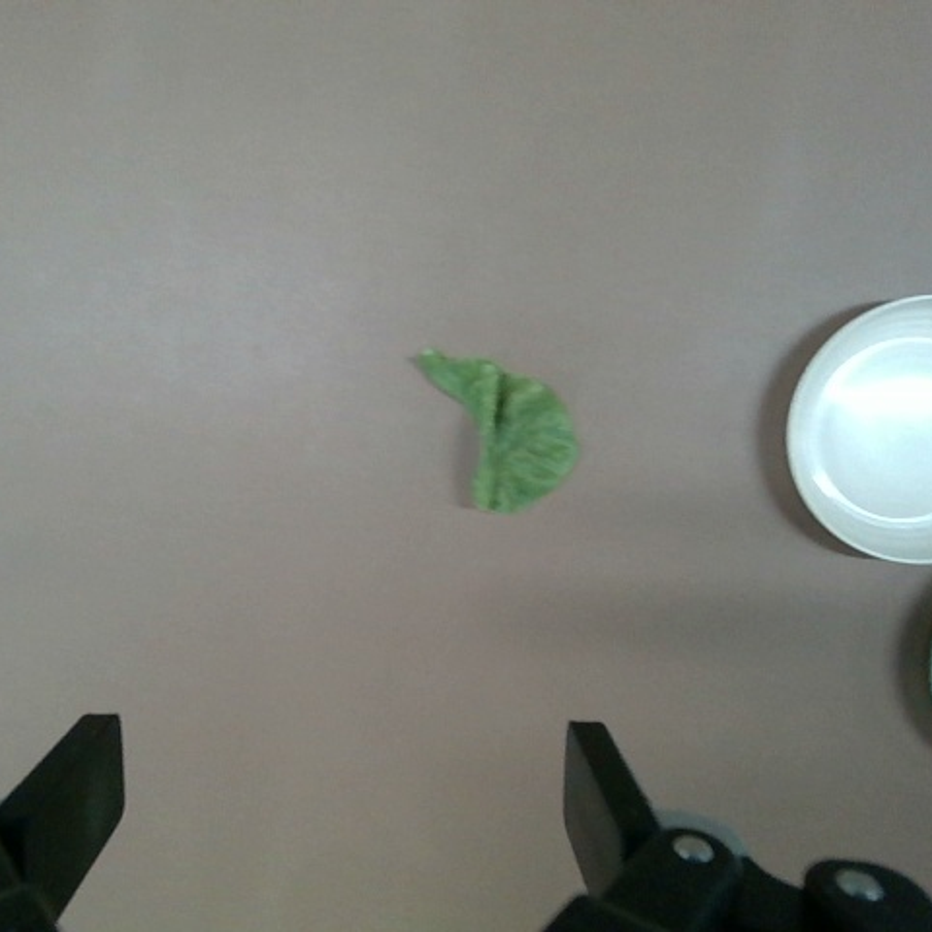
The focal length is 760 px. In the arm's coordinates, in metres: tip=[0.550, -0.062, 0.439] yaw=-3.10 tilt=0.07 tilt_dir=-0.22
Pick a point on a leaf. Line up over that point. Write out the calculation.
Leaf: at (531, 447)
Where the gripper would land: (419, 513)
Gap right in the image ≈ 0.089 m
Gap up in the image ≈ 0.051 m
Image right, in the arm's axes = (cos(yaw), sin(yaw)) = (cos(-3.10), sin(-3.10)) = (-0.999, -0.042)
Image up, in the arm's axes = (-sin(yaw), cos(yaw)) = (0.042, -0.999)
Move = gap right × image right + gap up × image up = 0.089 × (-0.999, -0.042) + 0.051 × (0.042, -0.999) = (-0.087, -0.055) m
New position = tip + move = (0.550, -0.062) + (-0.087, -0.055) = (0.463, -0.117) m
Length of the move = √((-0.087)² + (-0.055)²) = 0.103 m
Lined up before moving (within 0.02 m)? 0.103 ≥ 0.02, so no
